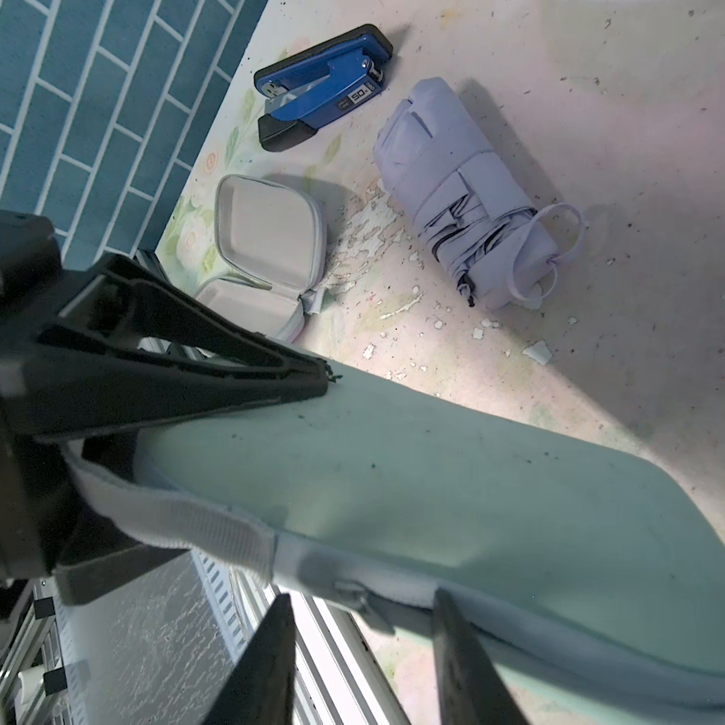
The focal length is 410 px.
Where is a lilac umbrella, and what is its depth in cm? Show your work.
Location: (455, 188)
Edges: (385, 124), (555, 287)
Span in pixels = sqrt((555 - 385)^2 + (287 - 124)^2) = 236 px
Physical span: about 16.3 cm
Distance from the camera = focal length * physical span / span in pixels = 410 * 16.3 / 236 = 28.3 cm
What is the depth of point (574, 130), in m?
0.26
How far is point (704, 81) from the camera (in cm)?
22.0
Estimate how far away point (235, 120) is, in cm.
50.9
